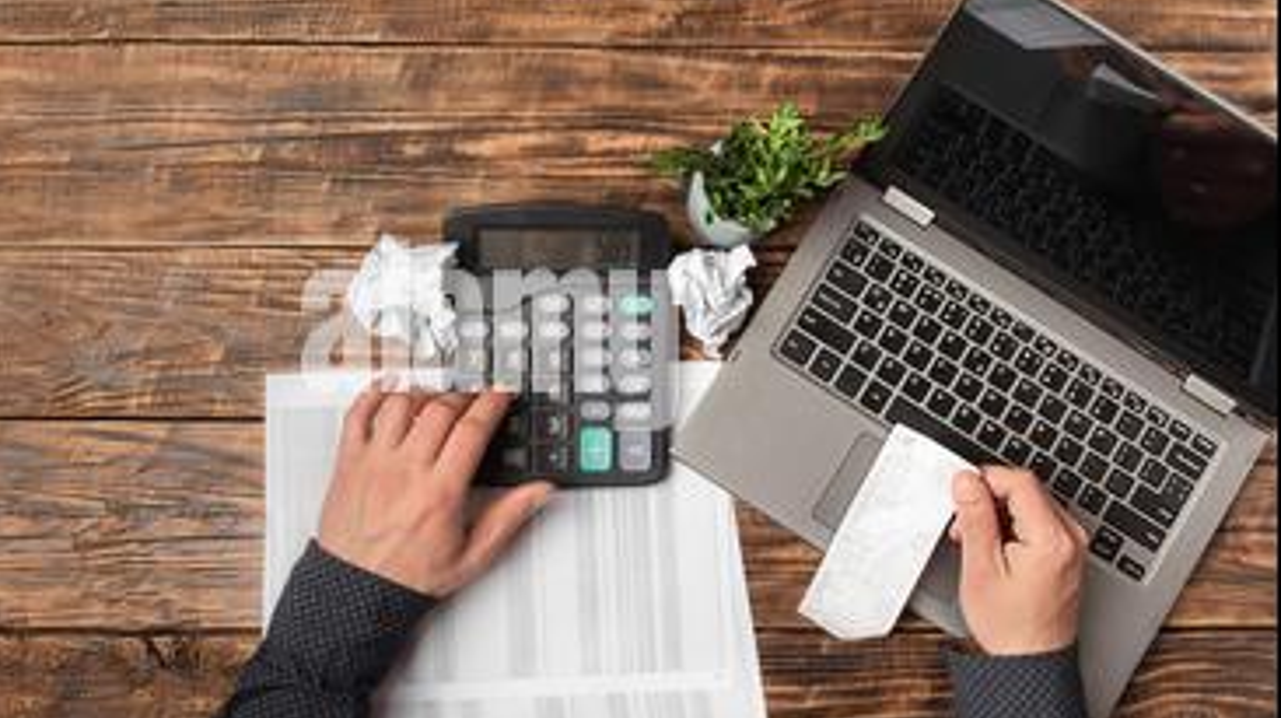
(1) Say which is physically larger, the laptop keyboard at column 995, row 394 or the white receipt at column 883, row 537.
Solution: laptop keyboard
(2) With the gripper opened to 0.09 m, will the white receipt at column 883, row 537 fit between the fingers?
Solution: Yes
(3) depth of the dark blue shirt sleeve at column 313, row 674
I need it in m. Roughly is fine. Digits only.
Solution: 1.3
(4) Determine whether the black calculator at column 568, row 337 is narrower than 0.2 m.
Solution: Yes
